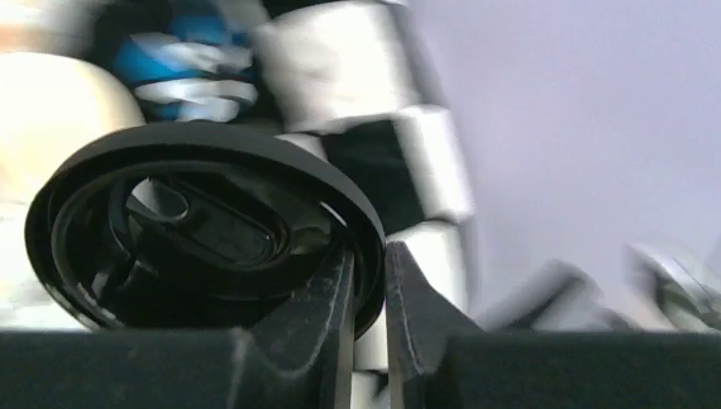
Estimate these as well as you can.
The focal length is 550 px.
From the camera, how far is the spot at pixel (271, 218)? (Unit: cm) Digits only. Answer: 15.2
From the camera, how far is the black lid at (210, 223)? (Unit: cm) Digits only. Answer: 15.4
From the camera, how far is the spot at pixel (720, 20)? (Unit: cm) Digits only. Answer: 68.2
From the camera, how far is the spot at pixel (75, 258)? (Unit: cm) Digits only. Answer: 14.6
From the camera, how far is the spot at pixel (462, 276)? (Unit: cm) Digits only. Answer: 68.7
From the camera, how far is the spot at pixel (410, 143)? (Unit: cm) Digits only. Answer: 65.8
